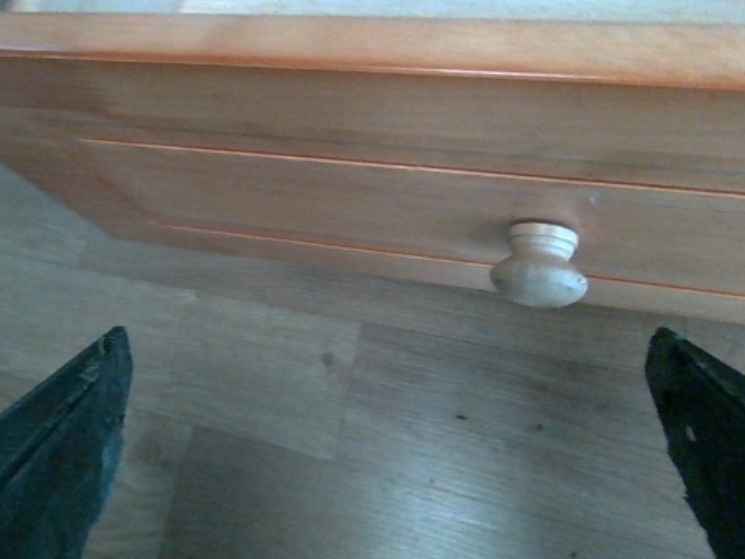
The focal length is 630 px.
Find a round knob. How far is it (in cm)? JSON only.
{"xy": [541, 263], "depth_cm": 16.3}
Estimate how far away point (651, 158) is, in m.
0.13
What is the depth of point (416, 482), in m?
0.46
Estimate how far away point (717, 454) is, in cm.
8.3
